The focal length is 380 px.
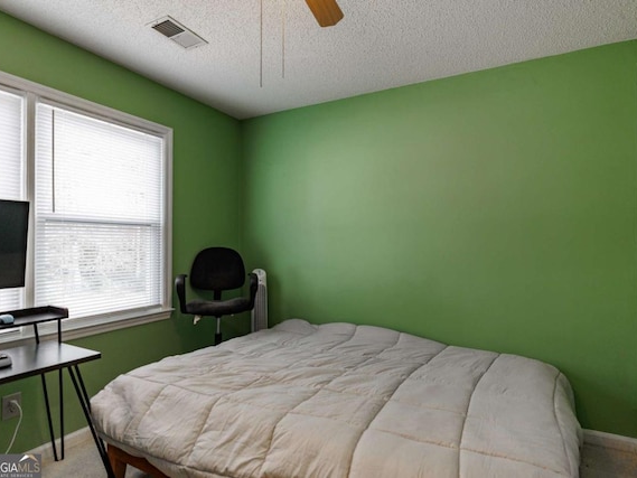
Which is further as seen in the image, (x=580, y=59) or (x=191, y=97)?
(x=191, y=97)

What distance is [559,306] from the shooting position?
8.42 ft

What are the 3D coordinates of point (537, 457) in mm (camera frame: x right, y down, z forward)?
(763, 758, 1287)

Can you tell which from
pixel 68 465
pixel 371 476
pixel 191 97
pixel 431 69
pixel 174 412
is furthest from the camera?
pixel 191 97

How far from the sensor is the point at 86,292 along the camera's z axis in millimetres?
2635

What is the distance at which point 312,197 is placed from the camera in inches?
141

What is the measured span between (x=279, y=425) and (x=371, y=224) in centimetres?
202

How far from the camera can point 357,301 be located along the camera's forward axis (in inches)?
131

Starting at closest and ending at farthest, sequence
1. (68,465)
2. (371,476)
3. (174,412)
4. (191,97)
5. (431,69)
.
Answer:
1. (371,476)
2. (174,412)
3. (68,465)
4. (431,69)
5. (191,97)

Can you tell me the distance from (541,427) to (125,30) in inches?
120

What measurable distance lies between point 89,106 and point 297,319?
231cm

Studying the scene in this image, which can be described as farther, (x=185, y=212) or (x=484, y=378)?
(x=185, y=212)

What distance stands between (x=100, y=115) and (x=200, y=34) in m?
0.94

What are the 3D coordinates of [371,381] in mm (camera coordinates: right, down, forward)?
(288, 773, 2040)

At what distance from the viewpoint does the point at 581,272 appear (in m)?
2.50

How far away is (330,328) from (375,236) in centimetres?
87

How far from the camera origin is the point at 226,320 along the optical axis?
376cm

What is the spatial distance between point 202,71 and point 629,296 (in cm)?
337

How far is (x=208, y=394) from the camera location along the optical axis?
6.21 feet

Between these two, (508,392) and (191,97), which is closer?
(508,392)

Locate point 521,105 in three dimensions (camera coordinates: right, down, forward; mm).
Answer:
(1476, -970, 2700)

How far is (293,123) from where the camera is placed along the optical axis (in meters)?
3.69

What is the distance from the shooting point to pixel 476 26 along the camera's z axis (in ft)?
7.47
